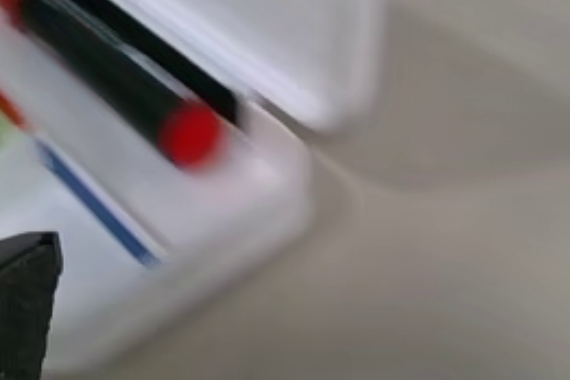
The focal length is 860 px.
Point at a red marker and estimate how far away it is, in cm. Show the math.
Pixel: (177, 123)
Edge pixels: (83, 78), (119, 37)
Apparent size = √((119 - 83)² + (78 - 37)²) = 55 px
Real size ≈ 1.5 cm
Distance from the camera = focal length × real size / apparent size = 860 × 1.5 / 55 = 23.5 cm
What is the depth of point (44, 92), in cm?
25.5
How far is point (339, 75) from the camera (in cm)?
21.3
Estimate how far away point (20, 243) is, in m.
0.097
